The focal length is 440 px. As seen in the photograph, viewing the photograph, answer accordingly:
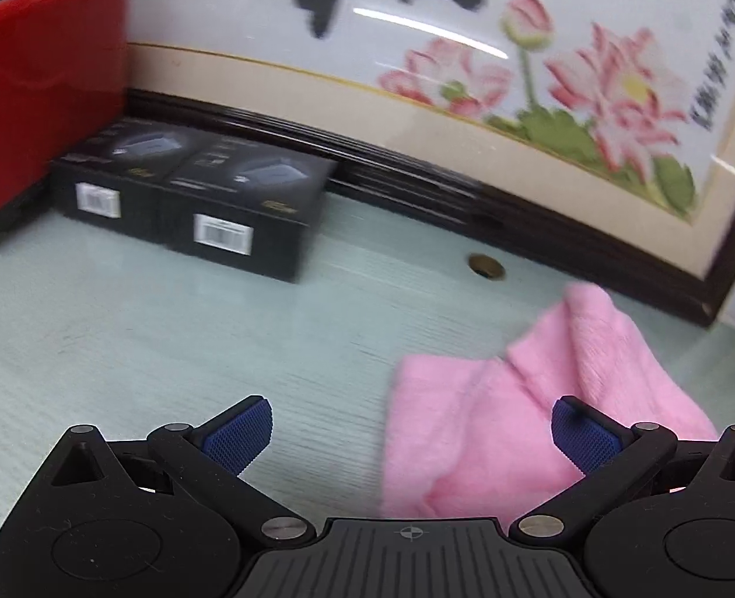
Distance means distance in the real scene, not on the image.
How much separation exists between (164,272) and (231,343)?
7.0cm

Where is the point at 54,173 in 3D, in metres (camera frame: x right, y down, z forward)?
(-0.219, -0.084, 0.234)

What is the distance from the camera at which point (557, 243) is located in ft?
1.127

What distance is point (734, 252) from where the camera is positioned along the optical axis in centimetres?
31.1

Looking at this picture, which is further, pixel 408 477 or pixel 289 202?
pixel 289 202

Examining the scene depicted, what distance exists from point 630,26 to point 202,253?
372mm

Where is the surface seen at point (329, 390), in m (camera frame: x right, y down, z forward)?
(-0.020, 0.046, 0.218)

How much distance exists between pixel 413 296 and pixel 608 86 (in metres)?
0.238

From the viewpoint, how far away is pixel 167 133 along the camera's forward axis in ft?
0.950

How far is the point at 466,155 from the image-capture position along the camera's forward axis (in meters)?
0.333

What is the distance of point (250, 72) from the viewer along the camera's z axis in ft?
1.071

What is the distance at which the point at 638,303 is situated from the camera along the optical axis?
35.5cm

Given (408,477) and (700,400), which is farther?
(700,400)

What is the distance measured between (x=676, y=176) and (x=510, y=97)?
0.557 ft

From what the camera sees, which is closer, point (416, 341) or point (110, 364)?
point (110, 364)

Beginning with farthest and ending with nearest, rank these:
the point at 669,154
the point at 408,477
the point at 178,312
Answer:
1. the point at 669,154
2. the point at 178,312
3. the point at 408,477

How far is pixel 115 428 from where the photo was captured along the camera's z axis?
17.0 cm

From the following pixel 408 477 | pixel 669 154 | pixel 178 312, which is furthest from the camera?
pixel 669 154

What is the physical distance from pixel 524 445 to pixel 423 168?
0.228 m

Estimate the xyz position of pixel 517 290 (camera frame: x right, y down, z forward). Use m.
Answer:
(0.116, -0.007, 0.323)

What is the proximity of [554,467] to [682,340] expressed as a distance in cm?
25.4

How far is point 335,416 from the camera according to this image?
207 millimetres

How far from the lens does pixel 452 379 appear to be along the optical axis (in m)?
0.233
